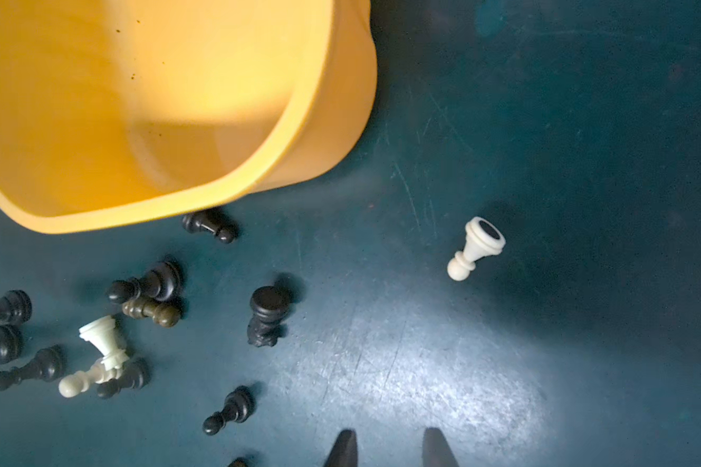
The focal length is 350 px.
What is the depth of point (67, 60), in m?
0.168
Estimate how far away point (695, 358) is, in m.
0.126
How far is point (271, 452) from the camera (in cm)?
19.2
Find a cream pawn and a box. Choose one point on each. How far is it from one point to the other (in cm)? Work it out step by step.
Cream pawn: pixel (473, 245), depth: about 13.7 cm
Box: pixel (336, 105), depth: about 10.8 cm
Gap across the image: about 6.3 cm
Depth gap = 13.7 - 10.8 = 2.9 cm
Total distance = sqrt(gap across the image^2 + depth gap^2) = sqrt(6.3^2 + 2.9^2) = 6.9 cm
